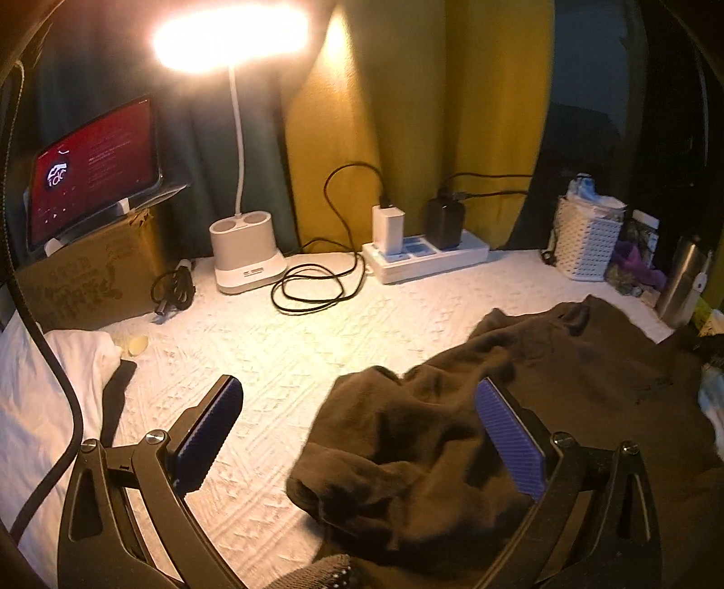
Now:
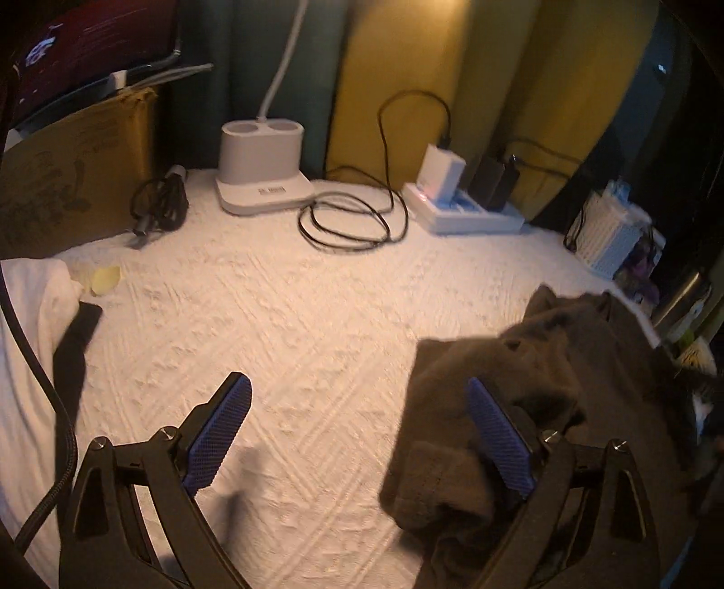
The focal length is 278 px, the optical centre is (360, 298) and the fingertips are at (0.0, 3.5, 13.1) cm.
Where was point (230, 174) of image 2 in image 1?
[222, 262]
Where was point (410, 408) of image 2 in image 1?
[315, 421]
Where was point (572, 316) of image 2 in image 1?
[514, 334]
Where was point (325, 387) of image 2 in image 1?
[270, 409]
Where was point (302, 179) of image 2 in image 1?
[278, 258]
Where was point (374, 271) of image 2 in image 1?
[324, 325]
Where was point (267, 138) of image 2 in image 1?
[242, 230]
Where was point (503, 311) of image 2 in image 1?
[444, 342]
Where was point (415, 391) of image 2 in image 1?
[320, 410]
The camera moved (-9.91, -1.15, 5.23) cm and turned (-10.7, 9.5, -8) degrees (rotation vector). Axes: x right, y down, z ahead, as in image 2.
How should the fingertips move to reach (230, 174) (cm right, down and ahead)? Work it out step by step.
In image 1: (222, 262)
Lens distortion: large, but it has little effect on this depth
Corrected for the turn = (222, 262) rotated by (10.7, -9.5, 8) degrees = (161, 174)
Disparity in x = 161 − 230 = -69 px
Pixels from centre = 161 − 360 = -199 px
Depth = (focal length × move right − pixels from centre × move ahead) / disparity = (278 × (-9.91) − (-199) × 5.23) / (-69) = (-2754.98 − (-1040.77)) / (-69) = -1714.21 / (-69) = 24.8 cm
Right of the camera ≈ -13.8 cm
Down from the camera ≈ -13.0 cm
From the fingertips = (right, down, depth) − fingertips = (-13.8, -13.0, 24.8) − (0.0, 3.5, 13.1) = (-13.8, -16.5, 11.7) cm
Would closing now pinch that exact spot? no
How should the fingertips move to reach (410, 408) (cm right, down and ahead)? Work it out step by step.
In image 1: (315, 421)
Lens distortion: small
Corrected for the turn = (315, 421) rotated by (10.7, -9.5, 8) degrees = (257, 357)
Disparity in x = 257 − 410 = -153 px
Pixels from centre = 257 − 360 = -103 px
Depth = (focal length × move right − pixels from centre × move ahead) / disparity = (278 × (-9.91) − (-103) × 5.23) / (-153) = (-2754.98 − (-538.69)) / (-153) = -2216.29 / (-153) = 14.5 cm
Right of the camera ≈ 2.7 cm
Down from the camera ≈ 6.1 cm
From the fingertips = (right, down, depth) − fingertips = (2.7, 6.1, 14.5) − (0.0, 3.5, 13.1) = (2.7, 2.6, 1.4) cm
Would closing now pinch that exact spot? no
